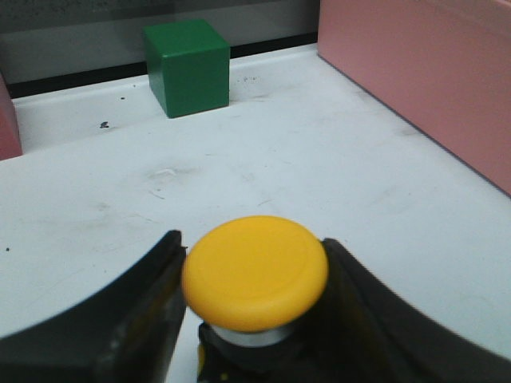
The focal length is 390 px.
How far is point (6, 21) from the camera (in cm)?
26.0
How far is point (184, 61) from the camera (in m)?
0.26
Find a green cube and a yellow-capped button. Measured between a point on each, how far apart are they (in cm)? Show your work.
Green cube: at (187, 55), depth ≈ 26.0 cm
Yellow-capped button: at (256, 271), depth ≈ 10.0 cm
Difference across the image ≈ 11.3 cm
Depth difference = 26.0 − 10.0 = 16.0 cm
Total distance = √(difference across the image² + depth difference²) = √(11.3² + 16.0²) = 19.6 cm
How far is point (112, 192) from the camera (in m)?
0.23
